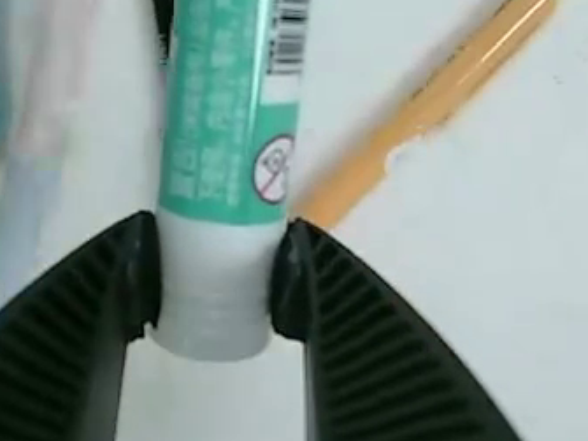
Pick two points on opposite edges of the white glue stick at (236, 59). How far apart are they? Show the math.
True size ≈ 2.1 cm
Endpoints: (172, 54), (303, 66)
Apparent size = √((303 − 172)² + (66 − 54)²) = 132 px
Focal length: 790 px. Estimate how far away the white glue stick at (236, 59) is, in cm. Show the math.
Distance = focal length × true size ÷ apparent size = 790 × 2.1 ÷ 132 = 12.6 cm
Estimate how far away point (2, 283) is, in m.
0.217
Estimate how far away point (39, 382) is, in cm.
9.6
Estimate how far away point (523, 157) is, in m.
0.217
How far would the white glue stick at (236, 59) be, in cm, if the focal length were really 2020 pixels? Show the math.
Distance = focal length × true size ÷ apparent size = 2020 × 2.1 ÷ 132 = 32.1 cm
